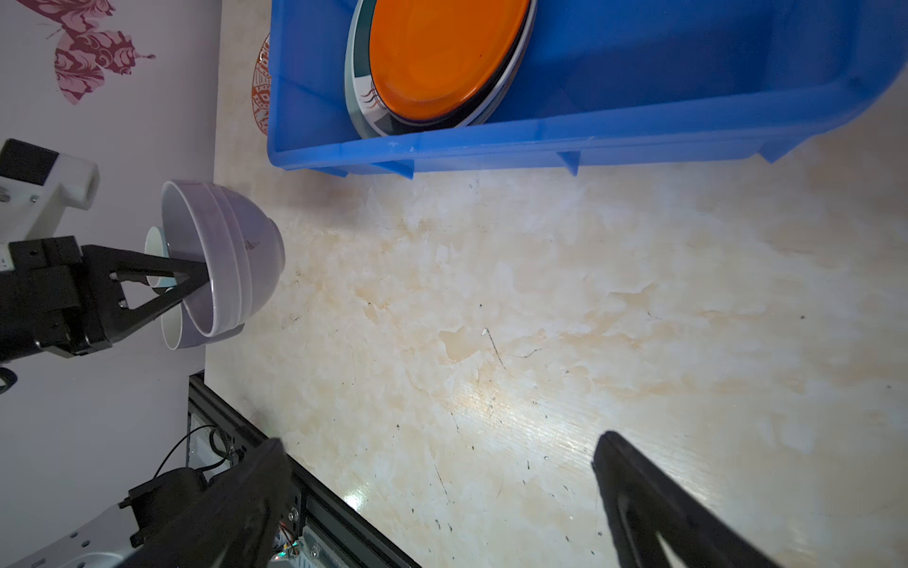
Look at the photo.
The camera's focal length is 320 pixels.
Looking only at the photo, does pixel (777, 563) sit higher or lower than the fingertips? Lower
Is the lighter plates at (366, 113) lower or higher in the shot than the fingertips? Higher
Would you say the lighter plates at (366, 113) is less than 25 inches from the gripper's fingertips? Yes
